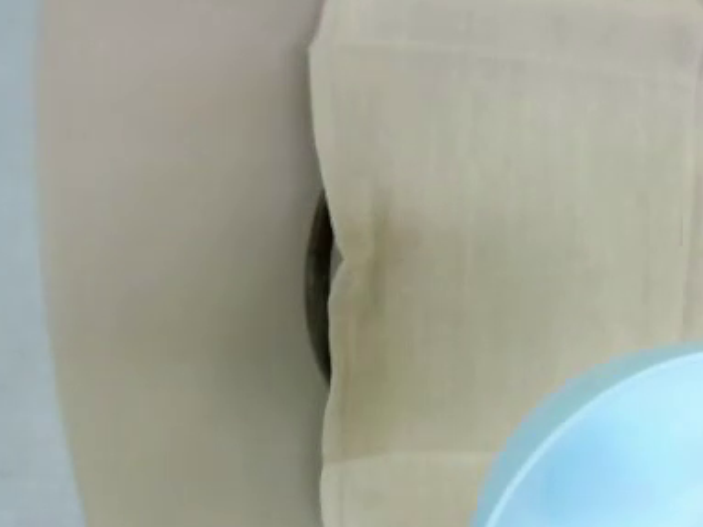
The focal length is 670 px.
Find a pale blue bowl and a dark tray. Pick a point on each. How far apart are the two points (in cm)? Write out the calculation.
Pale blue bowl: pixel (687, 509), depth ~ 16.1 cm
Dark tray: pixel (316, 287), depth ~ 30.6 cm
Difference across the image ~ 14.1 cm
Depth difference = 30.6 - 16.1 = 14.5 cm
Total distance = sqrt(difference across the image**2 + depth difference**2) = sqrt(14.1**2 + 14.5**2) = 20.2 cm
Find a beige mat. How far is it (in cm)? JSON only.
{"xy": [632, 206], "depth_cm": 33.7}
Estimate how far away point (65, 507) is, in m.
1.27
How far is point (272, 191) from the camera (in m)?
0.33
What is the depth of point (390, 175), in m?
0.32
